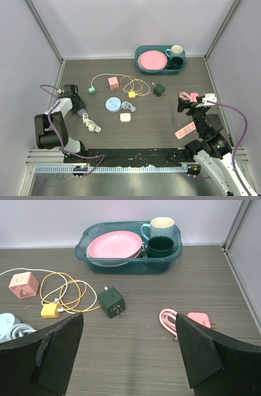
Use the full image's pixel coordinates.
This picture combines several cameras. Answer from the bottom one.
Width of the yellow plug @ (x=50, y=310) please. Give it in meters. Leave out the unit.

0.046

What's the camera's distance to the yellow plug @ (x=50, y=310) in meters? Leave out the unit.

0.457

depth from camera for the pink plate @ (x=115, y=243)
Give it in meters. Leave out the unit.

0.626

